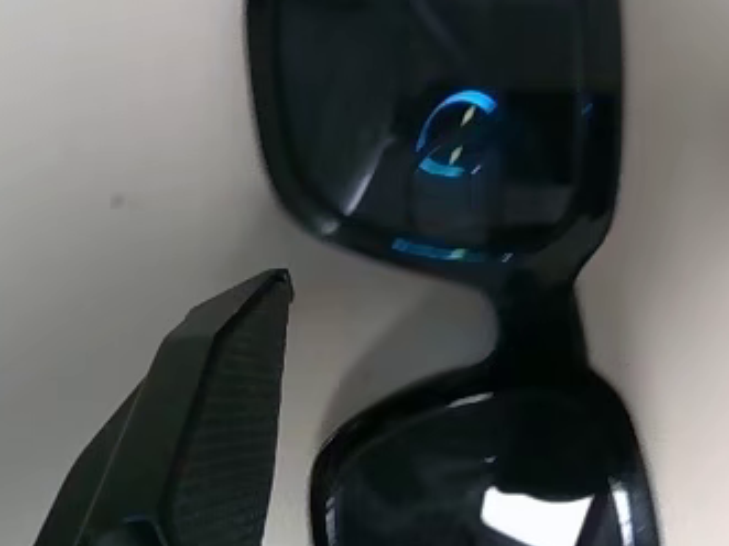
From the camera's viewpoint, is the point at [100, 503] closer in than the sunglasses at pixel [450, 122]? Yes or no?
yes
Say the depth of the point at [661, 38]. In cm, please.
14.7 cm
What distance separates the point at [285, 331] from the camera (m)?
0.134 m
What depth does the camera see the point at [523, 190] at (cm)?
12.6 cm
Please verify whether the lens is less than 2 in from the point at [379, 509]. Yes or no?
no
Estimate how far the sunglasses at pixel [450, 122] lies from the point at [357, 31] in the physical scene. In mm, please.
19 mm
